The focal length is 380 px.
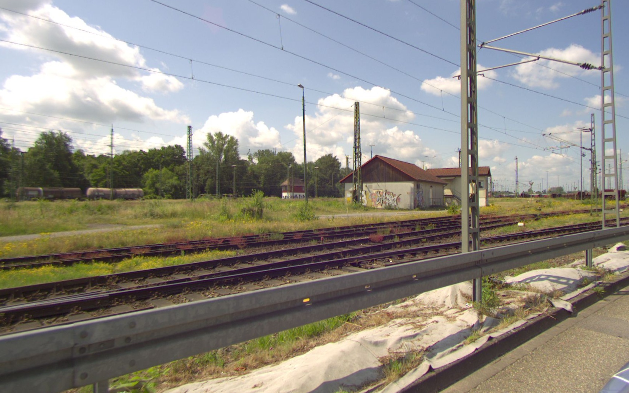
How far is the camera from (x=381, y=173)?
46066 millimetres

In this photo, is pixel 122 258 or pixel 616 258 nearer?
pixel 616 258

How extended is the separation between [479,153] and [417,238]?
344 inches

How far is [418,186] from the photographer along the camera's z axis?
45.3m

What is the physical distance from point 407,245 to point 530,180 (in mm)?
70912

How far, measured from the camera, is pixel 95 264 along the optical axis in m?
9.47

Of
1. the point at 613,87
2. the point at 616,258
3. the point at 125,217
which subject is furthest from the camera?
the point at 125,217

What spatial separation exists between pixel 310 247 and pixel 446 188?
175ft

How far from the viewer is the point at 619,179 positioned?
1064 centimetres

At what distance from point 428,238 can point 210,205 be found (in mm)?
19262

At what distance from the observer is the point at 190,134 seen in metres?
59.1

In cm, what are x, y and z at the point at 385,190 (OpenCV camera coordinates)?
(867, -71, 4583)

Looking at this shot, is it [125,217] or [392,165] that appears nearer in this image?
[125,217]

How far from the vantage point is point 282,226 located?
18579 millimetres

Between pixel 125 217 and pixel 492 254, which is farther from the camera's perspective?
pixel 125 217

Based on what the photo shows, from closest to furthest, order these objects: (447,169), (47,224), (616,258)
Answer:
(616,258), (47,224), (447,169)

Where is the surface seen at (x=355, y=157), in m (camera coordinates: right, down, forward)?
(4.96, -4.41, 44.65)

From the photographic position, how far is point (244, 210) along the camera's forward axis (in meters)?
22.0

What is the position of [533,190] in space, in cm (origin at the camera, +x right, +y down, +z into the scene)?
(4246, -103, 7214)

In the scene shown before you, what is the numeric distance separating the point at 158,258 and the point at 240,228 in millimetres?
6242

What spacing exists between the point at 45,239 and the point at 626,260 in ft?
60.3

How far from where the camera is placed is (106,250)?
39.1 feet

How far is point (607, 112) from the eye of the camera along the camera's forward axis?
10.9m
